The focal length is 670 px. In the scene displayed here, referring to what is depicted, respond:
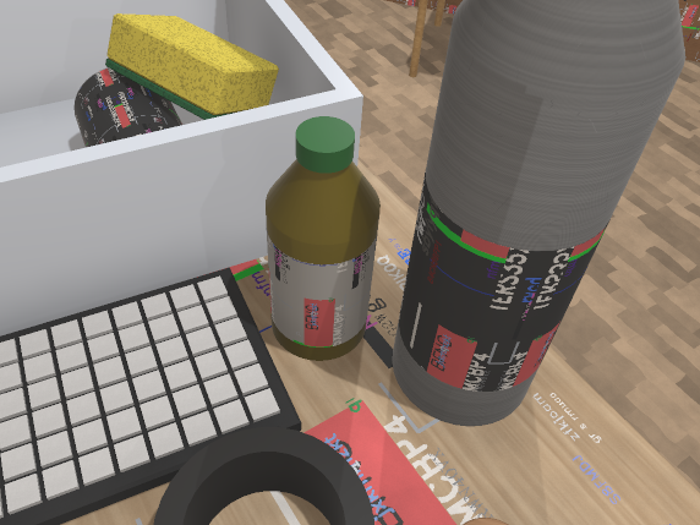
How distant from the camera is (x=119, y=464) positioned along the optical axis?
357 mm

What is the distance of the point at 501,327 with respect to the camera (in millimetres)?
330

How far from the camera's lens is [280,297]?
39.7 centimetres

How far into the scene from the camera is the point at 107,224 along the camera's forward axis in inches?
15.81

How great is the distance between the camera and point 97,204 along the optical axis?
15.29 inches

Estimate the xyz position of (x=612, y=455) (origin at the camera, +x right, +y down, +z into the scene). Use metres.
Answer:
(0.154, 0.114, 0.397)

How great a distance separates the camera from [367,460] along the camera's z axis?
0.385 meters

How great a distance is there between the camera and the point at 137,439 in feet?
1.204

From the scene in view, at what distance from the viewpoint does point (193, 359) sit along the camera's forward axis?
408 mm

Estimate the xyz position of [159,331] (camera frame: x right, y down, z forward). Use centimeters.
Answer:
(-12.0, 4.3, 41.7)

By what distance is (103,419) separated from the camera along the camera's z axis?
37.7 centimetres

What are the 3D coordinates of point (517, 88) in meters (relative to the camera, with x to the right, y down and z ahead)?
(0.059, -0.061, 0.238)
